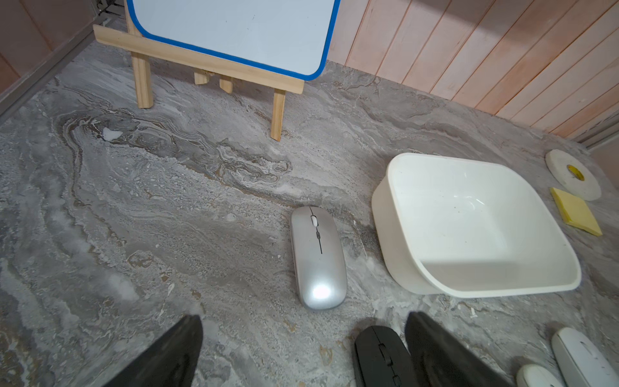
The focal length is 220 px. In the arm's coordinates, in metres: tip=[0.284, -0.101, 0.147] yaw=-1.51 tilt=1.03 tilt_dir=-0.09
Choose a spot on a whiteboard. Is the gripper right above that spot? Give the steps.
Whiteboard: pixel (274, 35)
Where the gripper would land: (270, 329)
Gap right in the image ≈ -0.028 m
Gap up in the image ≈ 0.260 m
Image right, in the arm's axes = (cos(yaw), sin(yaw)) = (cos(-1.51), sin(-1.51)) = (0.061, -0.998)
Image up, in the arm's axes = (-sin(yaw), cos(yaw)) = (0.998, 0.061)
Move = gap right × image right + gap up × image up = -0.028 × (0.061, -0.998) + 0.260 × (0.998, 0.061) = (0.258, 0.044) m
Goal = tip + move = (0.284, -0.101) + (0.258, 0.044) = (0.542, -0.057) m
Distance to move = √(0.258² + 0.044²) = 0.262 m
Lined up (within 0.02 m)? 0.262 ≥ 0.02, so no
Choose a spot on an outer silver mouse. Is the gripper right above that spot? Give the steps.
Outer silver mouse: pixel (317, 246)
Where the gripper would land: (270, 329)
Gap right in the image ≈ 0.041 m
Gap up in the image ≈ 0.073 m
Image right, in the arm's axes = (cos(yaw), sin(yaw)) = (cos(-1.51), sin(-1.51)) = (0.061, -0.998)
Image up, in the arm's axes = (-sin(yaw), cos(yaw)) = (0.998, 0.061)
Move = gap right × image right + gap up × image up = 0.041 × (0.061, -0.998) + 0.073 × (0.998, 0.061) = (0.075, -0.036) m
Goal = tip + move = (0.284, -0.101) + (0.075, -0.036) = (0.359, -0.137) m
Distance to move = √(0.075² + (-0.036)²) = 0.083 m
Lined up (within 0.02 m)? 0.083 ≥ 0.02, so no
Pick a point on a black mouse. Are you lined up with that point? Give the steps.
Black mouse: pixel (381, 358)
Where the gripper would land: (270, 329)
Gap right in the image ≈ 0.101 m
Gap up in the image ≈ -0.021 m
Image right, in the arm's axes = (cos(yaw), sin(yaw)) = (cos(-1.51), sin(-1.51)) = (0.061, -0.998)
Image up, in the arm's axes = (-sin(yaw), cos(yaw)) = (0.998, 0.061)
Move = gap right × image right + gap up × image up = 0.101 × (0.061, -0.998) + (-0.021) × (0.998, 0.061) = (-0.015, -0.102) m
Goal = tip + move = (0.284, -0.101) + (-0.015, -0.102) = (0.269, -0.203) m
Distance to move = √((-0.015)² + (-0.102)²) = 0.103 m
Lined up (within 0.02 m)? 0.103 ≥ 0.02, so no
